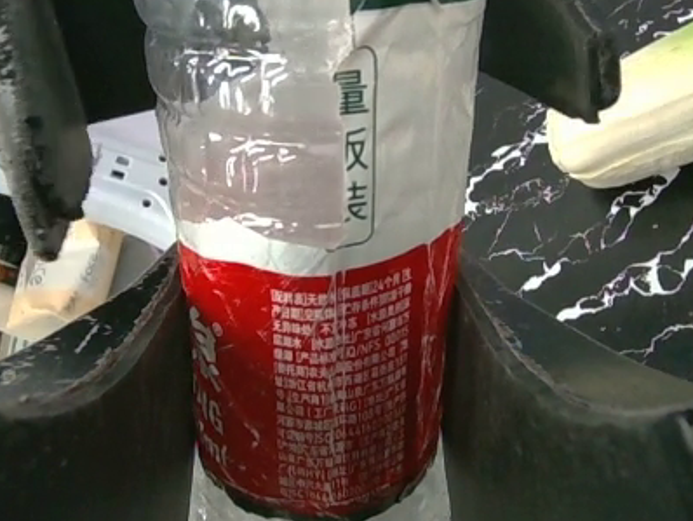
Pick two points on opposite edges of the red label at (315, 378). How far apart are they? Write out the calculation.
Real size ≈ 4.2 cm
Edge pixels: (195, 387), (443, 369)
Size in pixels = √((443 − 195)² + (387 − 369)²) = 249 px
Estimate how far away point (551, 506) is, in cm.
6.5
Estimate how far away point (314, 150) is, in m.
0.09
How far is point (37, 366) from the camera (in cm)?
7.8
